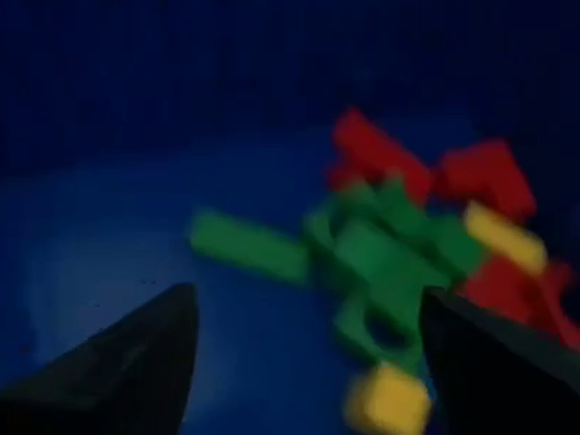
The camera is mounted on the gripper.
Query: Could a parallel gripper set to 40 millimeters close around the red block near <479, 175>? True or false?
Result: False.
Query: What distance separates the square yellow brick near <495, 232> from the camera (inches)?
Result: 14.2 inches.
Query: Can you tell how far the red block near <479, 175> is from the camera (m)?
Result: 0.380 meters.
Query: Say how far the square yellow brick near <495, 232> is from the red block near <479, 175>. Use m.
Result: 0.051 meters.
